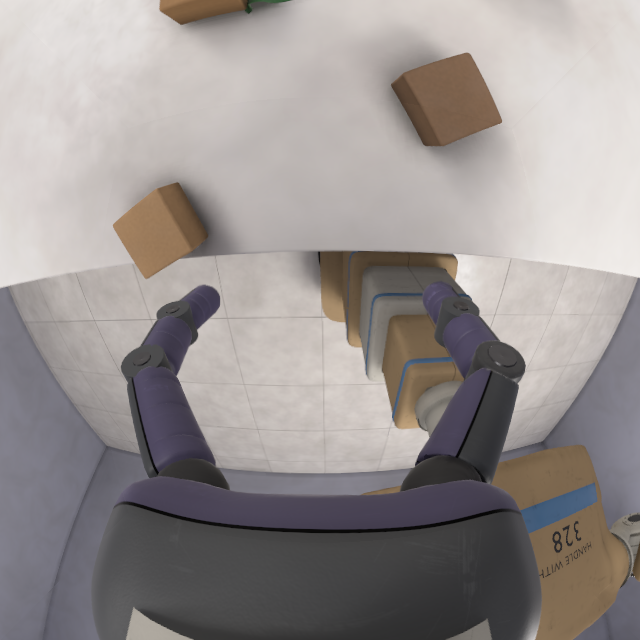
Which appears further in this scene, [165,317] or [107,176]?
[107,176]

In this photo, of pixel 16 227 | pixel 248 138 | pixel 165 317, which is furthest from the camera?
pixel 16 227

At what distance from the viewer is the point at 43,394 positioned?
164.6cm

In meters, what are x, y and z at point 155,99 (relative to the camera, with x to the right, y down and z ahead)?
(-0.212, -0.285, 0.244)

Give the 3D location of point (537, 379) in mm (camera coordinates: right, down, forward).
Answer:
(1725, 472, 1755)

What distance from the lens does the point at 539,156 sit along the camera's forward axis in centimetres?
27.3

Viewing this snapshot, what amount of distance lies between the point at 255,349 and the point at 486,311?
1330 millimetres

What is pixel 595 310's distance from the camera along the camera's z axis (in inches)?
54.87

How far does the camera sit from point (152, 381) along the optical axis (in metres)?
0.075

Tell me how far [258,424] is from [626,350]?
312.1 cm

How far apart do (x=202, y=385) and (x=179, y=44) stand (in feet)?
6.007

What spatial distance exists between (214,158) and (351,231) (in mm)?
202

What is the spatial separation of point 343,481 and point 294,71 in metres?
2.757

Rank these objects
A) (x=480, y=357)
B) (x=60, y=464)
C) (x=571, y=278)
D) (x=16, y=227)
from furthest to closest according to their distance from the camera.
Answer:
(x=60, y=464)
(x=571, y=278)
(x=16, y=227)
(x=480, y=357)

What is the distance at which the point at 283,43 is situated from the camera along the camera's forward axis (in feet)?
0.713

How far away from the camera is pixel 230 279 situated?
4.340ft

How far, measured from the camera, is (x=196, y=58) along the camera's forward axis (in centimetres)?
21.9

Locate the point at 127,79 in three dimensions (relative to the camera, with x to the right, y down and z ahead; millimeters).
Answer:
(-259, -323, 218)

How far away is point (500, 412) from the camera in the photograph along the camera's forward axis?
62mm

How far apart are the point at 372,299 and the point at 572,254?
44.9cm

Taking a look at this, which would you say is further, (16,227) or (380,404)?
(380,404)

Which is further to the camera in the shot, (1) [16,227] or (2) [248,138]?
(1) [16,227]

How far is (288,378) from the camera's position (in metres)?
1.687
